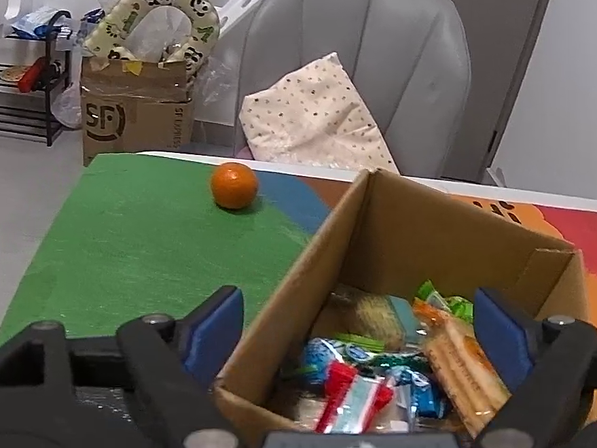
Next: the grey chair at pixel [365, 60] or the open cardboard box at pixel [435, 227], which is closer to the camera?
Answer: Checking the grey chair at pixel [365, 60] against the open cardboard box at pixel [435, 227], the one with less depth is the open cardboard box.
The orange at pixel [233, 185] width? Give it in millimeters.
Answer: The estimated width of the orange at pixel [233, 185] is 43 millimeters.
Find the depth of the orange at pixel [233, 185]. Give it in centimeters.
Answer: The orange at pixel [233, 185] has a depth from the camera of 43.6 centimeters.
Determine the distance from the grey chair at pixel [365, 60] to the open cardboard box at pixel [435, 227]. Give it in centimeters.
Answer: The vector from the grey chair at pixel [365, 60] to the open cardboard box at pixel [435, 227] has a length of 80.2 centimeters.
